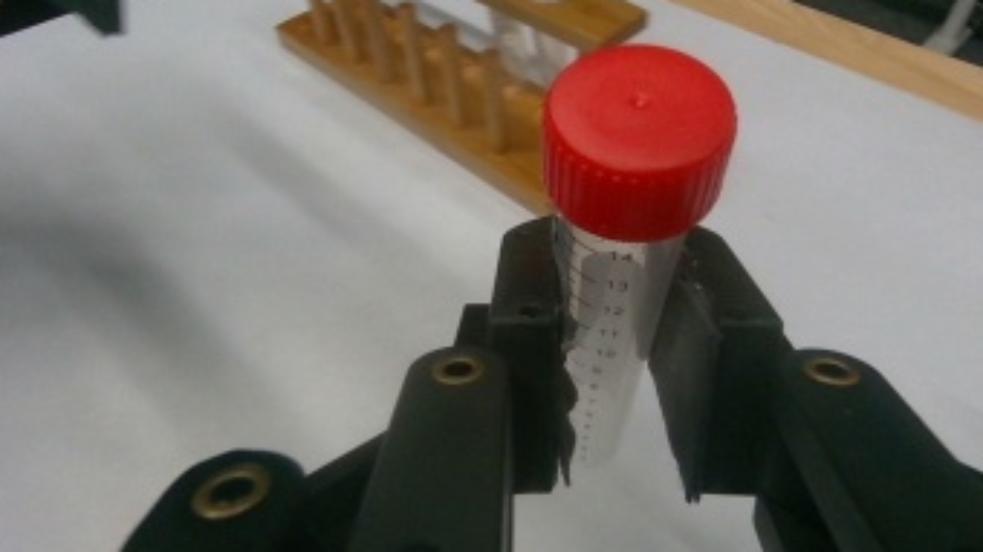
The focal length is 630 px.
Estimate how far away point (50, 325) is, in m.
0.269
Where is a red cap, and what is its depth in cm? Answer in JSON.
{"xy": [637, 111], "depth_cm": 6.2}
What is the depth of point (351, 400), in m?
0.246
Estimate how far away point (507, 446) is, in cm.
5.9
